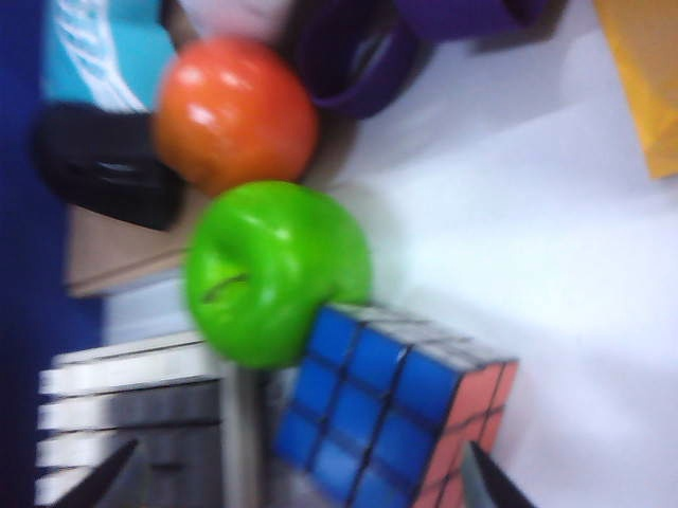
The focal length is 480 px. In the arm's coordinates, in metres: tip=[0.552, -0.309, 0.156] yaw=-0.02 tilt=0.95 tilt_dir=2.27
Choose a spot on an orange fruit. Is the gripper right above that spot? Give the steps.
Orange fruit: at (234, 112)
Going straight down, the gripper lands at: (459, 413)
Offset right in the image ≈ -0.093 m
Offset up in the image ≈ 0.113 m
Image right, in the arm's axes = (cos(yaw), sin(yaw)) = (cos(-0.02), sin(-0.02)) = (1.000, -0.020)
Image up, in the arm's axes = (-sin(yaw), cos(yaw)) = (0.020, 1.000)
Move = offset right × image right + offset up × image up = -0.093 × (1.000, -0.020) + 0.113 × (0.020, 1.000) = (-0.091, 0.115) m
Goal = tip + move = (0.552, -0.309) + (-0.091, 0.115) = (0.461, -0.194) m
Distance to move = √((-0.091)² + 0.115²) = 0.147 m
Lined up (within 0.02 m)? 0.147 ≥ 0.02, so no
